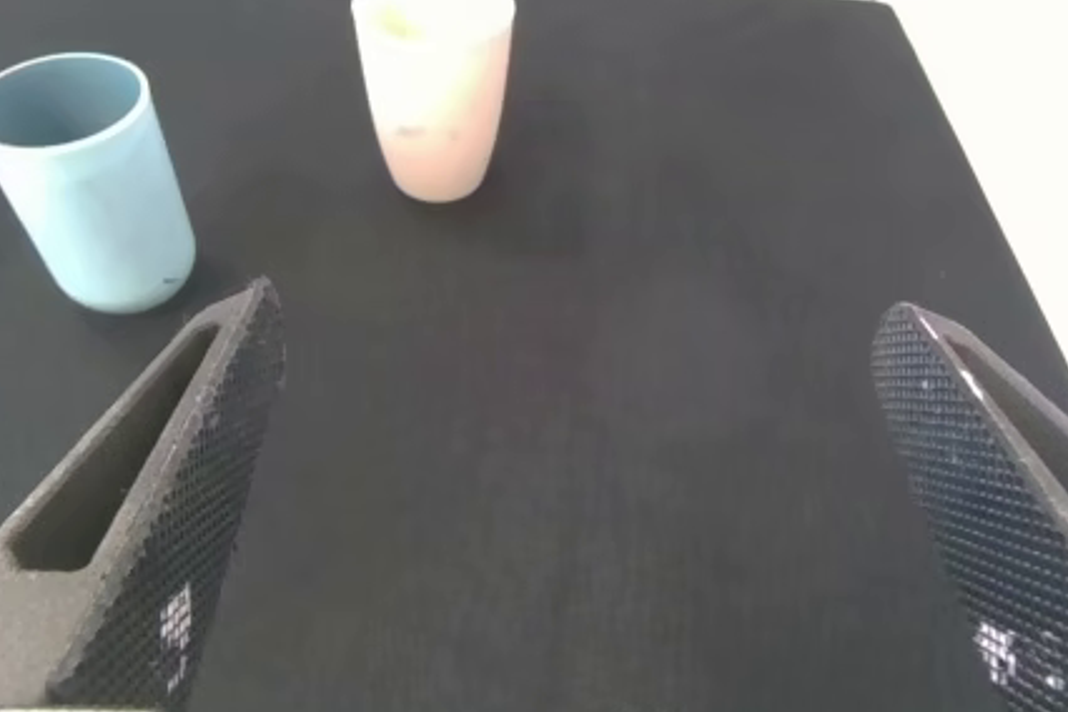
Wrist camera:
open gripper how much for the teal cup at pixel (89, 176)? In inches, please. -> Looks like 3in.
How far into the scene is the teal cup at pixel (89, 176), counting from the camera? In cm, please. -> That's 33cm.
